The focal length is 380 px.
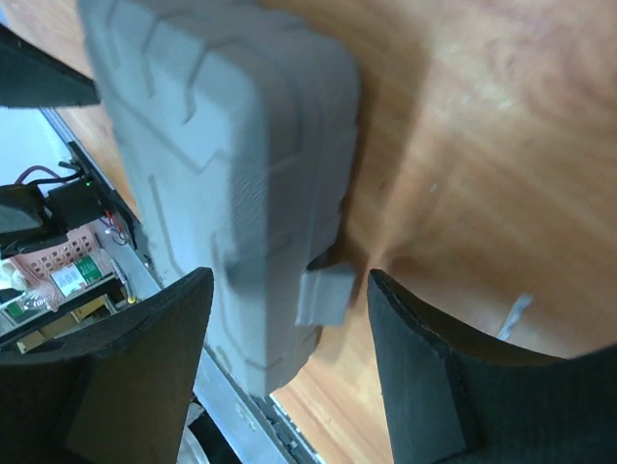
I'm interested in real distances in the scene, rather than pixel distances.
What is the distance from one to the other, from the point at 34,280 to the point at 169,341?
969mm

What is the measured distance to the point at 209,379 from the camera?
611 millimetres

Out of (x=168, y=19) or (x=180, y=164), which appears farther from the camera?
(x=180, y=164)

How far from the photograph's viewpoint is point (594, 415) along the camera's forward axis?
0.039 meters

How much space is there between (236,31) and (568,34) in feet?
0.257

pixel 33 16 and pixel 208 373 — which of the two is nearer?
pixel 33 16

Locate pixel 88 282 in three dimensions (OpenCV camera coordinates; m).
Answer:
(-0.541, 0.124, 0.925)

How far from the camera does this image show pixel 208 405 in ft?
2.535

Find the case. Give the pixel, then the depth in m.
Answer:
(220, 143), 0.103 m

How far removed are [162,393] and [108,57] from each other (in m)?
0.119

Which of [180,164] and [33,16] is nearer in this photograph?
[180,164]

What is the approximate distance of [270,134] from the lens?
0.314ft

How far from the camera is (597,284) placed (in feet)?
0.305

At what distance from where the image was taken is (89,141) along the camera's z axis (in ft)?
1.615

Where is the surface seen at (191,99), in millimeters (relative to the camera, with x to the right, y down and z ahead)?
(-32, -37, 104)

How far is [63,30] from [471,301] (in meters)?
0.419

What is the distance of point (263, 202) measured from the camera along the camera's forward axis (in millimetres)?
111

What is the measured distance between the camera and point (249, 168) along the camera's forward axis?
0.337 ft
